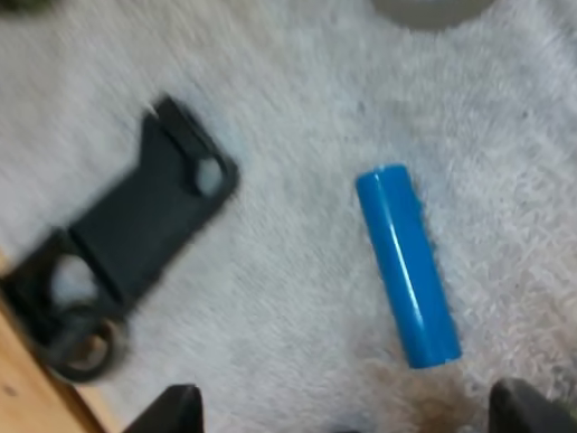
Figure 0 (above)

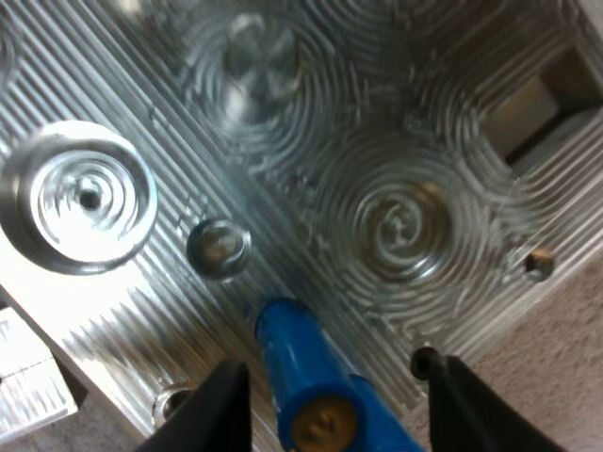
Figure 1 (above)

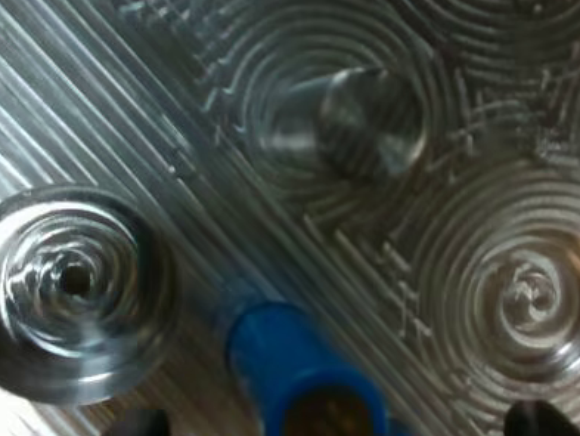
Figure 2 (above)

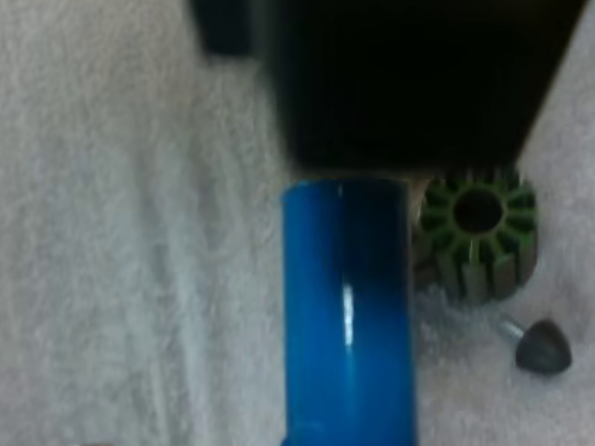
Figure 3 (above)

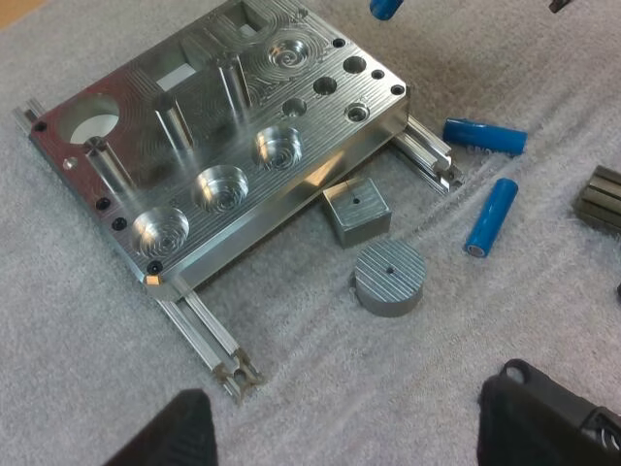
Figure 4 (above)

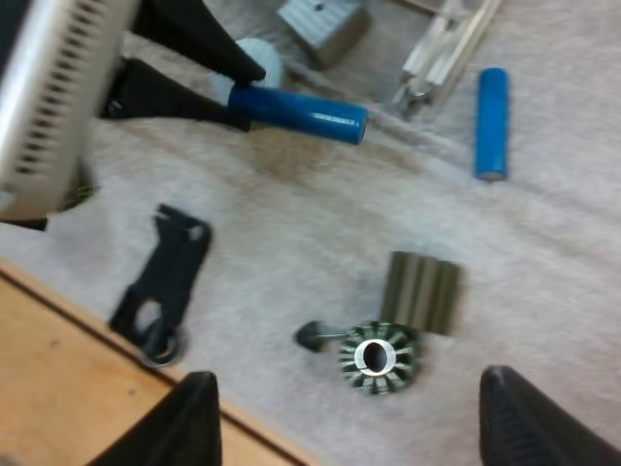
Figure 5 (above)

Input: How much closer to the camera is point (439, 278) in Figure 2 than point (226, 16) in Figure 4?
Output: 328 mm.
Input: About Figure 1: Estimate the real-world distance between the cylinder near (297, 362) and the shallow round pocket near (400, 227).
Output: 61 mm.
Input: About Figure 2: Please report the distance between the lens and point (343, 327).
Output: 175 mm.
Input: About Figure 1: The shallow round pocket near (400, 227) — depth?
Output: 173 mm.
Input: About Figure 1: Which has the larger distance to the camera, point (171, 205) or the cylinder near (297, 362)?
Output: Point (171, 205).
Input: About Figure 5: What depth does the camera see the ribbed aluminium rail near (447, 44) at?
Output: 353 mm.
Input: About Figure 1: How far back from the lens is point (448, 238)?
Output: 176 mm.
